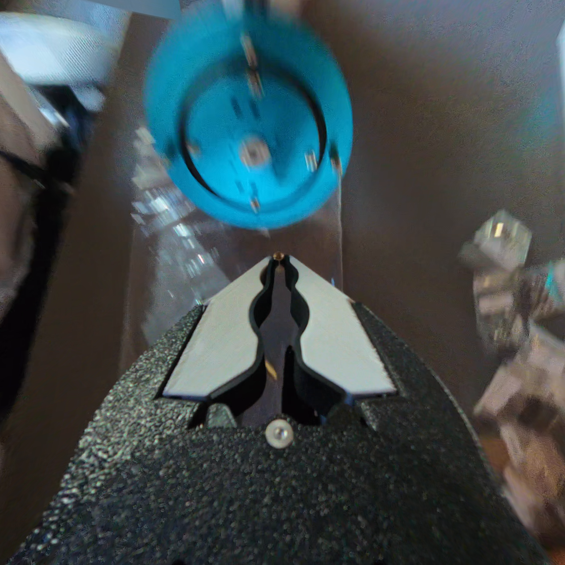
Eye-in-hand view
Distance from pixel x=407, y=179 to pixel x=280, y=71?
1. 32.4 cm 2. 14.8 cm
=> 2.
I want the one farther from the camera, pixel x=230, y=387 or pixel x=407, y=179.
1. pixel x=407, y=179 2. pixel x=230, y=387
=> 1.
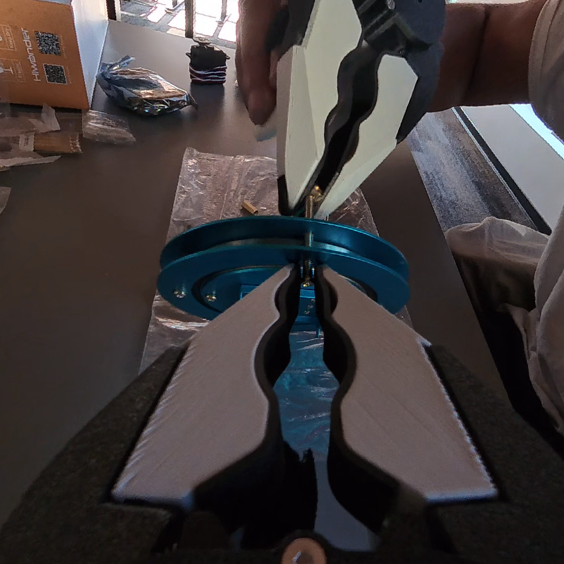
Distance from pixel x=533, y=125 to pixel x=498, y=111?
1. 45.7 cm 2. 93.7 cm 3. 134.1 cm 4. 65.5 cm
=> 1.
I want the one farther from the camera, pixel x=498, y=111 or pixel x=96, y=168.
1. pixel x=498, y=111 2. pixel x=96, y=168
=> 1.
